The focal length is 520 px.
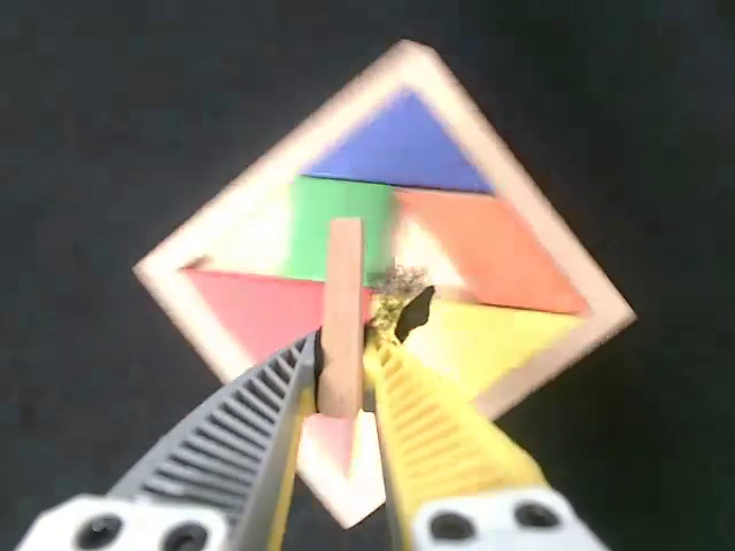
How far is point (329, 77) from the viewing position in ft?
0.595

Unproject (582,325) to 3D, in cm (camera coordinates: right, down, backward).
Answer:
(7.7, 1.9, -17.8)

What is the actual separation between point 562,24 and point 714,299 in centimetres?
10.5

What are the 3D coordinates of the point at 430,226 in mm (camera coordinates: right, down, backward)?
(26, -14, -180)

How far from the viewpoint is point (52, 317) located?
0.626ft

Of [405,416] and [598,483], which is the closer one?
[405,416]

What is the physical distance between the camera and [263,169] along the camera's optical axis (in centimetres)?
18.2

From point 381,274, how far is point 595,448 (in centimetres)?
9.5

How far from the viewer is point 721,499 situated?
0.180 metres

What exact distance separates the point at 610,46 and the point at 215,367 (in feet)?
0.572

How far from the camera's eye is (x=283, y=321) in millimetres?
179

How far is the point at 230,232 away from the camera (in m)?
0.182

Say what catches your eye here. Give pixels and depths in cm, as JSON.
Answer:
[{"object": "tray", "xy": [231, 206], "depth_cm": 18.2}]

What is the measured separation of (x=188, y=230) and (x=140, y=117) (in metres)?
0.044

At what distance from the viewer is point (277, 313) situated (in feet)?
0.589

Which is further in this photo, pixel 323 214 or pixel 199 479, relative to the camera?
pixel 323 214

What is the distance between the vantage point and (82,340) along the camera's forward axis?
0.191 m

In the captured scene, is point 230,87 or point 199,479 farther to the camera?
point 230,87
